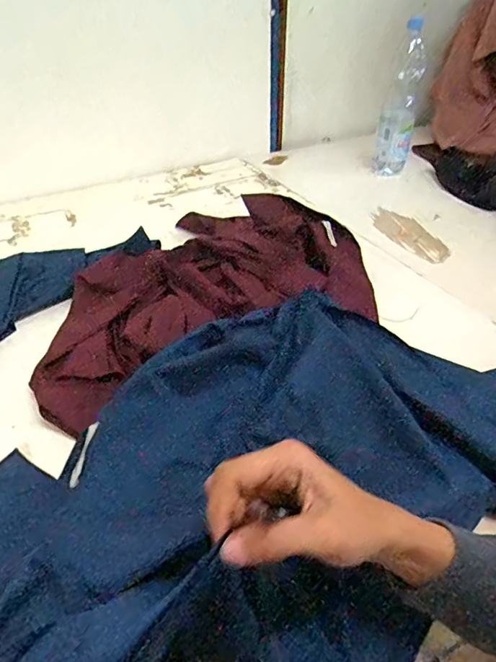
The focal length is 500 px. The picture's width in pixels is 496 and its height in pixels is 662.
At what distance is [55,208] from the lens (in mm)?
1118

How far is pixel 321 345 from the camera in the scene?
0.597 m

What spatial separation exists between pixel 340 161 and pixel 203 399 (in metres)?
0.942

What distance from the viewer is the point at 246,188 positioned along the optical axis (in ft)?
3.852

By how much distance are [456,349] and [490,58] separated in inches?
34.14

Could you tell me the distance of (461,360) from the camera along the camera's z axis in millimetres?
810

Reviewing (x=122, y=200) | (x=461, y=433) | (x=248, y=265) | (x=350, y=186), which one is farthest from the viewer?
(x=350, y=186)

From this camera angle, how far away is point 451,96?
1.539 m

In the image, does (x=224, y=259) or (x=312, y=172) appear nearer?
(x=224, y=259)

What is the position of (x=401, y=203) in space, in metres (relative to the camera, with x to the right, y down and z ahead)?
(0.394, -0.325, 1.275)

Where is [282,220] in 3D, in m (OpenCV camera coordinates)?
(0.058, -0.187, 0.841)

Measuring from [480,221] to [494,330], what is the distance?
38.9 cm

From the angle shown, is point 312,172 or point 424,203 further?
point 312,172

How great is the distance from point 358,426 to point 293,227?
1.279 ft

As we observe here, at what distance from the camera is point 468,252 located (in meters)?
0.991

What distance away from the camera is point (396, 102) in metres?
1.152

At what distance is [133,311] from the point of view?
25.66 inches

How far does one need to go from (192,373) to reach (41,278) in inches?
14.85

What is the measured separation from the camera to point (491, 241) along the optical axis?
970mm

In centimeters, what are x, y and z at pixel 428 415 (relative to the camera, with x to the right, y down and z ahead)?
(20.1, 9.4, 55.4)

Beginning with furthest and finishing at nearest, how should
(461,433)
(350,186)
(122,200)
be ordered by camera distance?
(350,186), (122,200), (461,433)

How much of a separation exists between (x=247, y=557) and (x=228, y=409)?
298 mm

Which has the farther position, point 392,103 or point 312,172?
point 312,172
